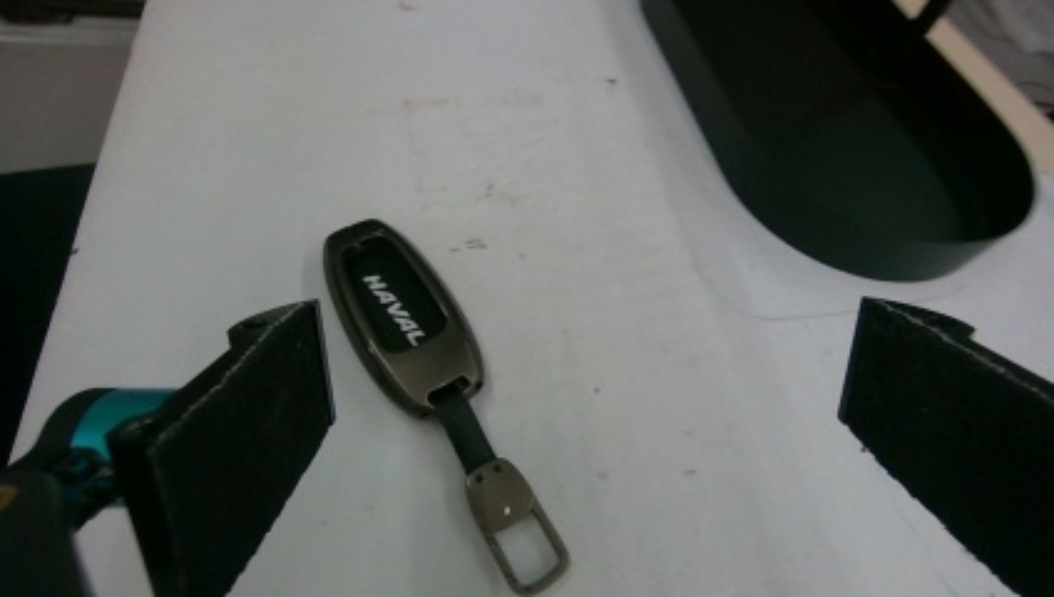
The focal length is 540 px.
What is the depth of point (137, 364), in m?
0.20
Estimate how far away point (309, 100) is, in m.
0.28
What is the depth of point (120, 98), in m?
0.26
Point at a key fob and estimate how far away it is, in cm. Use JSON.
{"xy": [403, 322], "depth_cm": 19.8}
